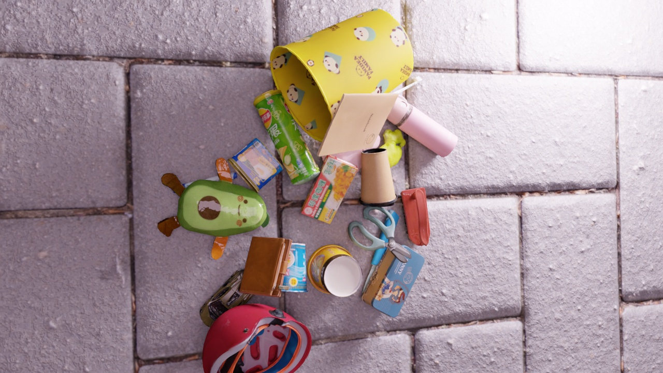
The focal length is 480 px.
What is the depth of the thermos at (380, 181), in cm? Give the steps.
Edges: (379, 148), (379, 207)
Actual span across the view ≈ 14.1 cm
Span in pixels = 207 - 148 = 59 px
Distance = focal length * actual span / span in pixels = 480 * 14.1 / 59 = 114.7 cm
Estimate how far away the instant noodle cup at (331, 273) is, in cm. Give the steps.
Edges: (307, 270), (361, 270)
Actual span across the view ≈ 12.8 cm
Span in pixels = 361 - 307 = 54 px
Distance = focal length * actual span / span in pixels = 480 * 12.8 / 54 = 113.8 cm
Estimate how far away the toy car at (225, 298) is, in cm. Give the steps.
Edges: (243, 270), (199, 314)
Actual span across the view ≈ 14.3 cm
Span in pixels = sqrt((243 - 199)^2 + (314 - 270)^2) = 62 px
Distance = focal length * actual span / span in pixels = 480 * 14.3 / 62 = 110.7 cm
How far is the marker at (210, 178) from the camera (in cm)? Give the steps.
Edges: (182, 184), (237, 175)
Actual span across the view ≈ 12.7 cm
Span in pixels = sqrt((237 - 182)^2 + (184 - 175)^2) = 56 px
Distance = focal length * actual span / span in pixels = 480 * 12.7 / 56 = 108.9 cm
